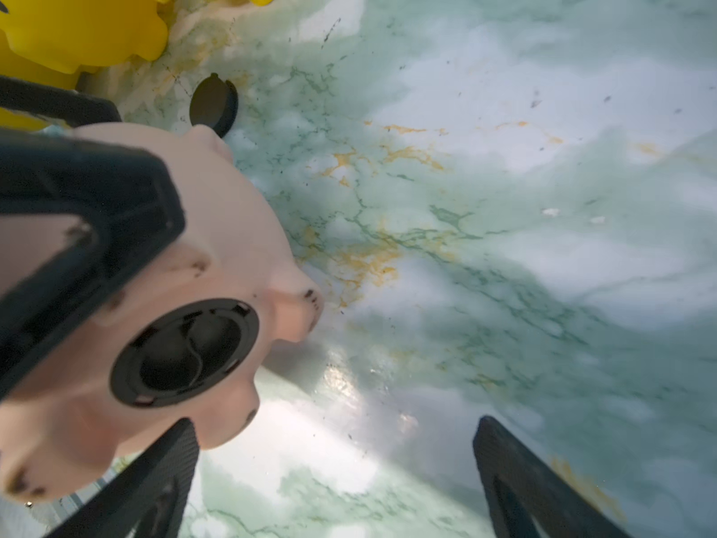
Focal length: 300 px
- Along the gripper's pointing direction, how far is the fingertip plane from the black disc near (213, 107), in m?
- 0.134 m.
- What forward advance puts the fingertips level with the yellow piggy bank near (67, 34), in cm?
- 14.8 cm.
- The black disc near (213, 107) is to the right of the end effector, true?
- No.
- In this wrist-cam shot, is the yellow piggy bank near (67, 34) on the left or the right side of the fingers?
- Left.
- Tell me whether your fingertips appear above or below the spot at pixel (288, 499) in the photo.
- Above.
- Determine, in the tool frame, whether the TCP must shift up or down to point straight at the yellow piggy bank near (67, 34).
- Up.
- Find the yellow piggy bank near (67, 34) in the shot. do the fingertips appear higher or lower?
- Lower.
